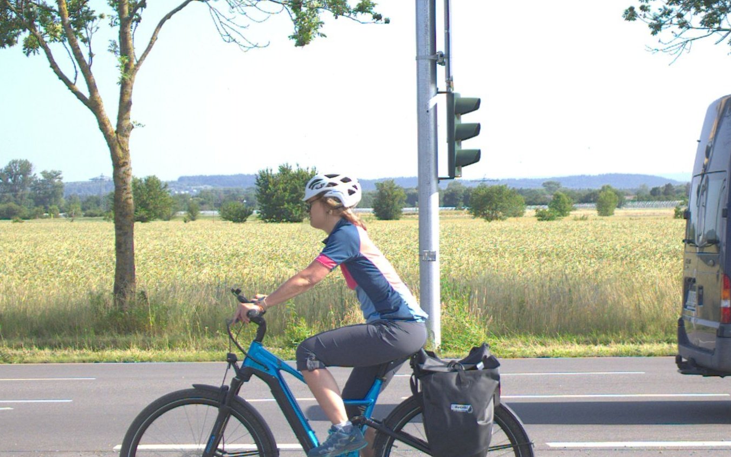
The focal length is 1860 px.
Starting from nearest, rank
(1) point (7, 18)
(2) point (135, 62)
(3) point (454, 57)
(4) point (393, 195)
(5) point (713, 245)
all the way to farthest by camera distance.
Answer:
1. (4) point (393, 195)
2. (5) point (713, 245)
3. (3) point (454, 57)
4. (2) point (135, 62)
5. (1) point (7, 18)

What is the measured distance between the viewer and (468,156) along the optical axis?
24945 millimetres

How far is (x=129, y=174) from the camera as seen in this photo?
109 feet

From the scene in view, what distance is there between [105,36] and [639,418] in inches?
800

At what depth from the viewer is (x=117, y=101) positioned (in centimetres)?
3314

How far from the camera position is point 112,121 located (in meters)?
33.1

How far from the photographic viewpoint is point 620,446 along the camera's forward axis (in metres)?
12.8

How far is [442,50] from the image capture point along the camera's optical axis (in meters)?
24.9

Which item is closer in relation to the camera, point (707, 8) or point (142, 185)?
point (142, 185)

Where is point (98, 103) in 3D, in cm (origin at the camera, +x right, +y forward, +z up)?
(-479, 3351, 224)

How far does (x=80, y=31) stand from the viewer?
36.4m

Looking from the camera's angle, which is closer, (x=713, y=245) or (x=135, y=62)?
(x=713, y=245)

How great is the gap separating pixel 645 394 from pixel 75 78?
18828 mm

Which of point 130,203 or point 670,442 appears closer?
point 670,442

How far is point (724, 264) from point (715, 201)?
0.48m

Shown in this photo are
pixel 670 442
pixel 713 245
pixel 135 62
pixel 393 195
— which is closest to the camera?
pixel 393 195

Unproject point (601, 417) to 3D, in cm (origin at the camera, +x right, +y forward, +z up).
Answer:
(190, 1487, -151)

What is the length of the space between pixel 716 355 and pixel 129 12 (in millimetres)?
21897

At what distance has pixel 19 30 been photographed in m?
37.2

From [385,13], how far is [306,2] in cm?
158

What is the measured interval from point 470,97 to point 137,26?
10.5m

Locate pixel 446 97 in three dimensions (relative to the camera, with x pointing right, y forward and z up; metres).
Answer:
(1.09, 25.02, 1.75)

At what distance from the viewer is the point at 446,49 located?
25.0m
